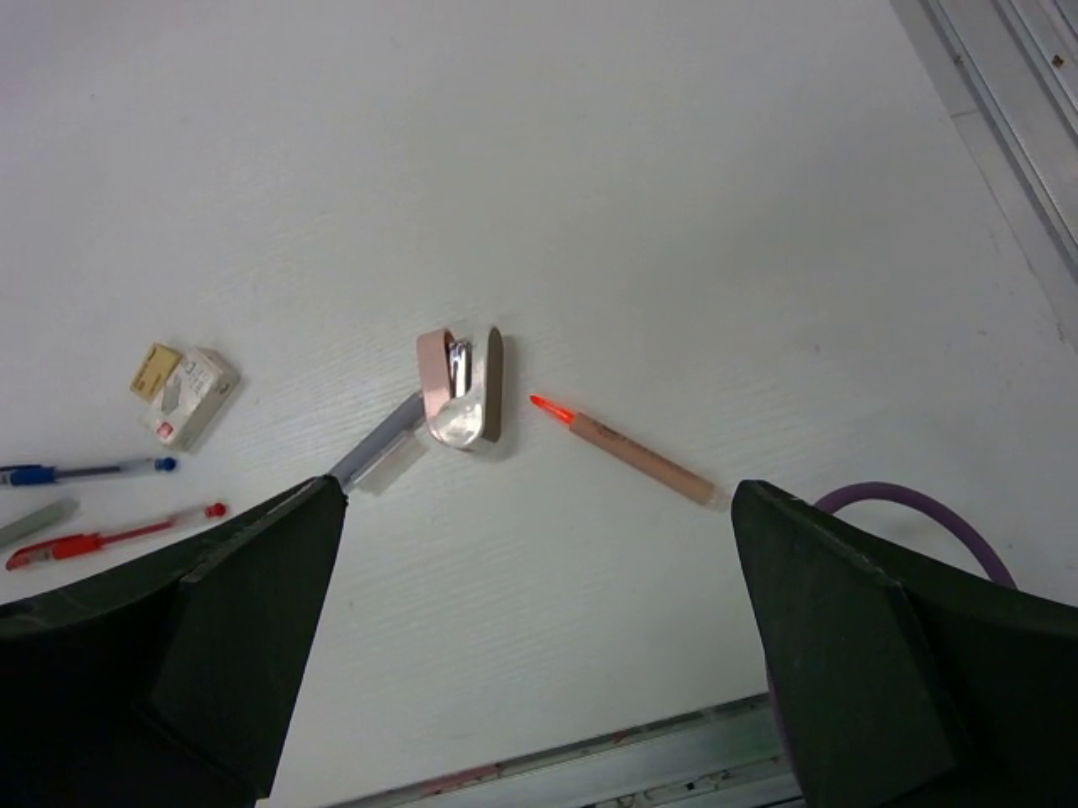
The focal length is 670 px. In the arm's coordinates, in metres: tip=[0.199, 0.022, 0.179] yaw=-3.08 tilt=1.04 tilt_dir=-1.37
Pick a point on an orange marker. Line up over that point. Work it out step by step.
Orange marker: at (581, 425)
Spot straight below the gripper: (622, 506)
Error right in the picture ~ -0.018 m
Error up in the picture ~ 0.040 m
Picture right, in the arm's axes = (cos(yaw), sin(yaw)) = (cos(-3.08), sin(-3.08)) = (-0.998, -0.062)
Picture up, in the arm's axes = (-sin(yaw), cos(yaw)) = (0.062, -0.998)
Move = error right * picture right + error up * picture up = -0.018 * (-0.998, -0.062) + 0.040 * (0.062, -0.998) = (0.020, -0.039) m
New position = tip + move = (0.199, 0.022) + (0.020, -0.039) = (0.219, -0.017) m
Length of the move = sqrt(0.020**2 + (-0.039)**2) = 0.044 m
Lined up already (within 0.02 m)? 0.044 >= 0.02, so no
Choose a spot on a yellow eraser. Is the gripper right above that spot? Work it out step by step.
Yellow eraser: at (162, 361)
Spot straight below the gripper: (622, 506)
Error right in the picture ~ -0.267 m
Error up in the picture ~ 0.086 m
Picture right, in the arm's axes = (cos(yaw), sin(yaw)) = (cos(-3.08), sin(-3.08)) = (-0.998, -0.062)
Picture up, in the arm's axes = (-sin(yaw), cos(yaw)) = (0.062, -0.998)
Move = error right * picture right + error up * picture up = -0.267 * (-0.998, -0.062) + 0.086 * (0.062, -0.998) = (0.272, -0.069) m
New position = tip + move = (0.199, 0.022) + (0.272, -0.069) = (0.471, -0.047) m
Length of the move = sqrt(0.272**2 + (-0.069)**2) = 0.281 m
Lined up (within 0.02 m)? 0.281 >= 0.02, so no
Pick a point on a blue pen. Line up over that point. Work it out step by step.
Blue pen: at (113, 470)
Spot straight below the gripper: (622, 506)
Error right in the picture ~ -0.303 m
Error up in the picture ~ 0.022 m
Picture right, in the arm's axes = (cos(yaw), sin(yaw)) = (cos(-3.08), sin(-3.08)) = (-0.998, -0.062)
Picture up, in the arm's axes = (-sin(yaw), cos(yaw)) = (0.062, -0.998)
Move = error right * picture right + error up * picture up = -0.303 * (-0.998, -0.062) + 0.022 * (0.062, -0.998) = (0.304, -0.003) m
New position = tip + move = (0.199, 0.022) + (0.304, -0.003) = (0.503, 0.019) m
Length of the move = sqrt(0.304**2 + (-0.003)**2) = 0.304 m
Lined up already (within 0.02 m)? 0.304 >= 0.02, so no
